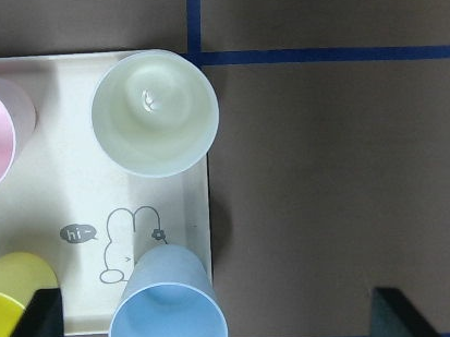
To center the cup at (169, 329) on the tool axis, the gripper moves 0.9 inches left and 4.9 inches down.
Along the gripper's pointing direction, the cup at (169, 329) lies ahead of the fingertips by 8.0 inches.
